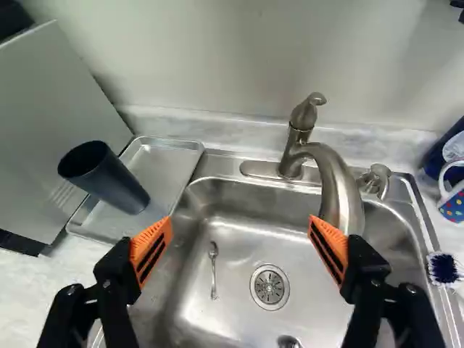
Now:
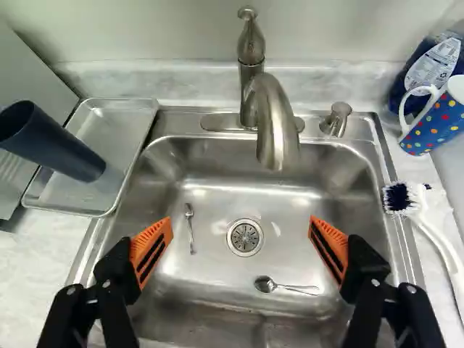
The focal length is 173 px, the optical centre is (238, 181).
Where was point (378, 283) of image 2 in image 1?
on the gripper
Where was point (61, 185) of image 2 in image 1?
[104, 214]
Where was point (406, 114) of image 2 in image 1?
[444, 181]
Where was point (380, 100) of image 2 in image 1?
[416, 163]
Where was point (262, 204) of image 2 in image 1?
[289, 251]
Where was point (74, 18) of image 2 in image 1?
[146, 73]
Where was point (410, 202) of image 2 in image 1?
[458, 276]
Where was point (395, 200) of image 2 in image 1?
[441, 271]
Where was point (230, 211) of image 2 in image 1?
[256, 255]
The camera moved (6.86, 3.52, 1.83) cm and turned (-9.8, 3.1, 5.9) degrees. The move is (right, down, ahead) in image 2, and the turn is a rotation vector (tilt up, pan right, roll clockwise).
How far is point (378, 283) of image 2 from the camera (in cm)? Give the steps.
Match in image 1: it moves with the camera, so can't triangulate
Estimated depth ≈ 10.2 cm
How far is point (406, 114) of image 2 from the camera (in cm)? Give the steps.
Match in image 1: (444, 181)
Lens distortion: too large to triangulate
Estimated depth ≈ 37.4 cm
